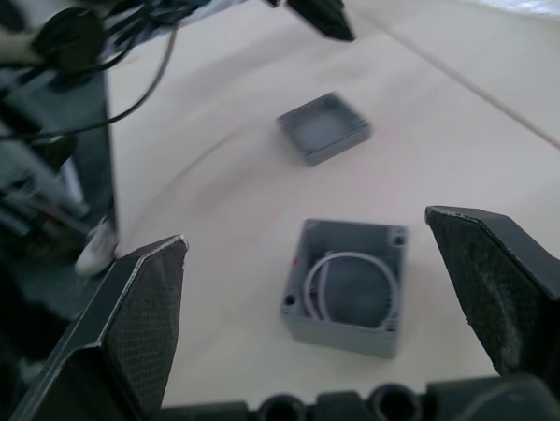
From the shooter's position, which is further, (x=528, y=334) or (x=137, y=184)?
(x=137, y=184)

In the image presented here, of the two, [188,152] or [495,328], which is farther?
[188,152]

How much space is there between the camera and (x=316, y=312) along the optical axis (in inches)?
9.08

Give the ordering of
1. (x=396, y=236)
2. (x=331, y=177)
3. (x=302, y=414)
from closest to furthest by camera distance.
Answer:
(x=302, y=414), (x=396, y=236), (x=331, y=177)

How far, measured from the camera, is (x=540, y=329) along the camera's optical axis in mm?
61

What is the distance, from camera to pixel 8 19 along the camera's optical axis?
25.8 centimetres

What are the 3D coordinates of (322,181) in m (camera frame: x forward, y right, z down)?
(0.340, 0.039, -0.026)

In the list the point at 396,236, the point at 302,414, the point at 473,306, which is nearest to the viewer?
the point at 302,414

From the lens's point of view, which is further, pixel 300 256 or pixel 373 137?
pixel 373 137

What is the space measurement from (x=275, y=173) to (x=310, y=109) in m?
0.087

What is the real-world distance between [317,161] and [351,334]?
0.613 ft

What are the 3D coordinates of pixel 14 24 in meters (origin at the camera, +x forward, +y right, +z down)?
(0.260, -0.192, -0.134)

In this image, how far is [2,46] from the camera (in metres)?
0.267

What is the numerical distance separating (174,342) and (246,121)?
35.7cm

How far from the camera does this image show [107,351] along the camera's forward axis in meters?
0.060

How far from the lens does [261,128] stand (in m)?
0.406

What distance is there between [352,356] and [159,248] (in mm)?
183

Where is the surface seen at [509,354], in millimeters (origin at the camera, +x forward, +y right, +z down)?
(68, 43, 27)

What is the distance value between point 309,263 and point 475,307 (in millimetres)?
174

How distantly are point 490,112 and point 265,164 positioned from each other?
8.97 inches

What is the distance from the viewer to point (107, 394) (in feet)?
0.204

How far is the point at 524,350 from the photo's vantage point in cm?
6.4

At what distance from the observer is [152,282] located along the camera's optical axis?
0.080m
